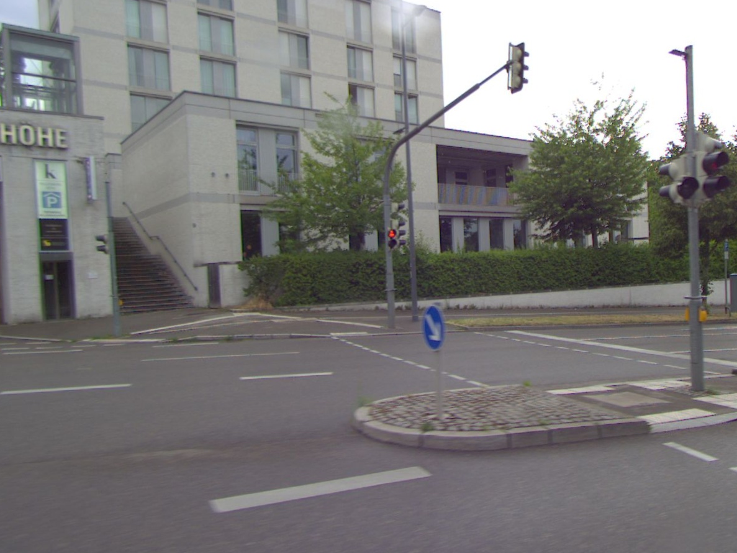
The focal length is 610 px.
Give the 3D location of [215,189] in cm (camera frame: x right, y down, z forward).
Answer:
(-626, -348, 2665)

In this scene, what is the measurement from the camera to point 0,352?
1296 cm

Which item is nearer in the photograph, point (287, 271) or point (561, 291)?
point (287, 271)

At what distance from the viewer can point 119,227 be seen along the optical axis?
33.4m

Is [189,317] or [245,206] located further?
[245,206]

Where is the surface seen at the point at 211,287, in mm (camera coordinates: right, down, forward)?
(-5811, 410, 24075)

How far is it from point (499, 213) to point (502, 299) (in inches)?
444

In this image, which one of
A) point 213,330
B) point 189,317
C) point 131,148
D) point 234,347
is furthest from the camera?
point 131,148

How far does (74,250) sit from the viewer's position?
23.9 metres

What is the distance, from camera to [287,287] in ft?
76.5

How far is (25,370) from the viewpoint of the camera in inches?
396

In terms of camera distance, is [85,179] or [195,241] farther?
[195,241]

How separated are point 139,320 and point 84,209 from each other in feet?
20.5

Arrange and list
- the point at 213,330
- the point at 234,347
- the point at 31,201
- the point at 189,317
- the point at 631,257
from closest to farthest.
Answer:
the point at 234,347 → the point at 213,330 → the point at 189,317 → the point at 31,201 → the point at 631,257

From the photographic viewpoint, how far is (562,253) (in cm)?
2682

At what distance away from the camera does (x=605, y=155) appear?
26222 millimetres

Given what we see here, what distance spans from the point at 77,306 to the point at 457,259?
47.2 ft

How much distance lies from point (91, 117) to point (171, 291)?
6.94 m

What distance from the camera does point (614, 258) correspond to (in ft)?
91.2

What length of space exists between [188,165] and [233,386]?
19.6 meters

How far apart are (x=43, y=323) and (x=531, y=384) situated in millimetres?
18629

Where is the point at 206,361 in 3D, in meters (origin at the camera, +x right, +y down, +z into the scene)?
(-2.65, 1.37, 10.66)

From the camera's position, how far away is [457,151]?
37229 mm
